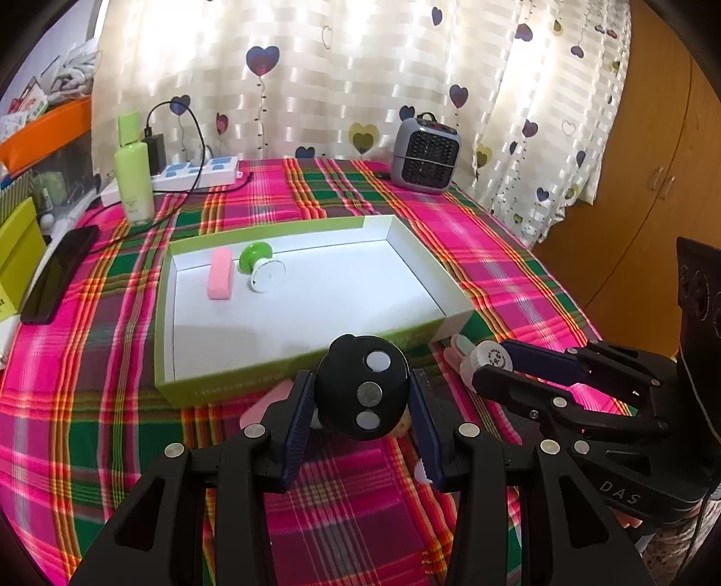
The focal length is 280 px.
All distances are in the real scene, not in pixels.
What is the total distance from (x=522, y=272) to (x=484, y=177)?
0.464 meters

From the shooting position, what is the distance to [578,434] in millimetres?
78

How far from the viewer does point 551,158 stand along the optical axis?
0.644 m

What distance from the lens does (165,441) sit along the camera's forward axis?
13.1cm

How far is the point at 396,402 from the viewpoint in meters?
0.111

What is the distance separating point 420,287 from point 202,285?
0.210 m

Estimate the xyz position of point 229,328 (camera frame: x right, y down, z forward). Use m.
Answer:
(-0.103, 0.017, 0.201)

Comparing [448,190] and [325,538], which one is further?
[448,190]

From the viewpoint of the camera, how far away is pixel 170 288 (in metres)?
0.193

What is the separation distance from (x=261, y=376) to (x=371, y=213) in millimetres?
274

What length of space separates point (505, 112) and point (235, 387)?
80.4 centimetres

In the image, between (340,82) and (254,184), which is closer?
(254,184)

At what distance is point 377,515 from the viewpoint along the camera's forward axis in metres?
0.131

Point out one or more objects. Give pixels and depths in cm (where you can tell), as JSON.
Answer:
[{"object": "pink case", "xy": [221, 273], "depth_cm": 20.9}, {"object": "green-capped jar", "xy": [262, 266], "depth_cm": 20.9}, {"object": "green box", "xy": [289, 379]}, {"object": "black disc", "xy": [363, 388], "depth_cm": 11.2}]

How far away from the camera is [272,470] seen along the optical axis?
65 mm

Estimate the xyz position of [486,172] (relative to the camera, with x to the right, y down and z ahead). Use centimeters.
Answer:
(35.6, -37.8, 66.0)

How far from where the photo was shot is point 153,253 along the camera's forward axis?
23.9 cm

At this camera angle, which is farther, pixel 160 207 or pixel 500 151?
pixel 500 151
